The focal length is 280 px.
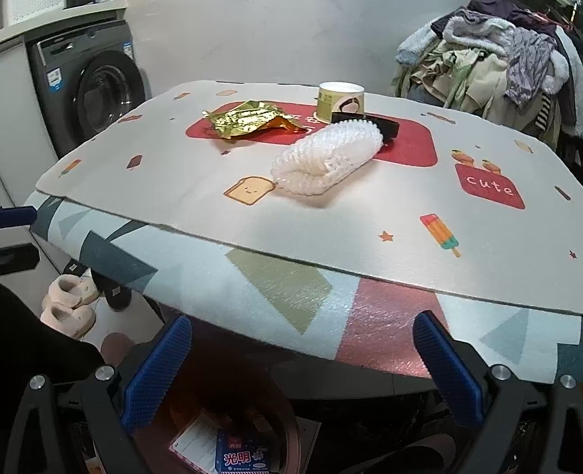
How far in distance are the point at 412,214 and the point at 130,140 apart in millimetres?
451

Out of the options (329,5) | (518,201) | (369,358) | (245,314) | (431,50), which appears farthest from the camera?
(329,5)

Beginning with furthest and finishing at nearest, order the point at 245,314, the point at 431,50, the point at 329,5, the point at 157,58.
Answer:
the point at 157,58, the point at 329,5, the point at 431,50, the point at 245,314

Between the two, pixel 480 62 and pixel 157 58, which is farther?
pixel 157 58

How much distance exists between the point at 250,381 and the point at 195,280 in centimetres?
19.8

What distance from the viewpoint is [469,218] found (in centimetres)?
23.8

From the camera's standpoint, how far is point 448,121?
443 millimetres

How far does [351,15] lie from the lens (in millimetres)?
907

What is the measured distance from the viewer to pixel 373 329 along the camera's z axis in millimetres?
171

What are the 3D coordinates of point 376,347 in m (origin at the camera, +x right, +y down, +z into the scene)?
(0.055, 0.072, 0.165)

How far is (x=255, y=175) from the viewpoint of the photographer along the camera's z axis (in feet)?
0.976

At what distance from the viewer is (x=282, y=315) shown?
18.4cm

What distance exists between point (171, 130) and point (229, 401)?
0.464 m

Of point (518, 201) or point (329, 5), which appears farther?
point (329, 5)

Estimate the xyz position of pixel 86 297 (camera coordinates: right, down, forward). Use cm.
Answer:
(-69.3, 20.3, 73.2)

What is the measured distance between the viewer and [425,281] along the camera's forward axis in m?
0.188

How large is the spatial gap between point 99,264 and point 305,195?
21.7 centimetres

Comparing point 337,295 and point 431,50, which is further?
point 431,50

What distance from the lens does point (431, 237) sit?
0.724 feet

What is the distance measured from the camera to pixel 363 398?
564 mm

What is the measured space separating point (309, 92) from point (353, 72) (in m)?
0.745

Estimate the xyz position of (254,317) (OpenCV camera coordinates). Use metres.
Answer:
(-0.026, 0.055, 0.186)

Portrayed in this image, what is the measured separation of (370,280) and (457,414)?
13.5 centimetres
